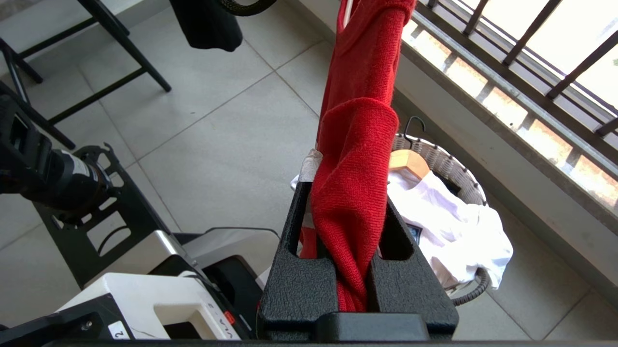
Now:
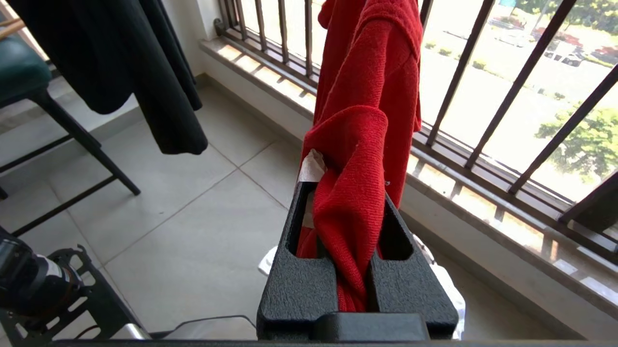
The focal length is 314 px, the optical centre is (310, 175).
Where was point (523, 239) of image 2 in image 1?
[595, 188]
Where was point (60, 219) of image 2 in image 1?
[94, 109]
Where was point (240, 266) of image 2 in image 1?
[271, 176]
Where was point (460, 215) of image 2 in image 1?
[524, 152]
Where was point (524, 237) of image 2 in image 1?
[597, 187]
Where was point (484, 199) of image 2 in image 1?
[559, 138]
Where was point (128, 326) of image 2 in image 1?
[157, 233]
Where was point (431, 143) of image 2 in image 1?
[509, 62]
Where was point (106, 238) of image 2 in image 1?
[139, 134]
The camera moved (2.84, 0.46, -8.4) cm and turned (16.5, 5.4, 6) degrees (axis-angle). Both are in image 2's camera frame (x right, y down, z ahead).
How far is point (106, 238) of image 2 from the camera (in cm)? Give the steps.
Match in image 1: (139, 134)
Lens distortion: small
Corrected for the turn = (139, 134) rotated by (-16.5, -5.4, -6) degrees = (97, 246)
Shift in x = 97 − 106 = -9 px, too small to triangulate
Estimated depth ≈ 113.8 cm
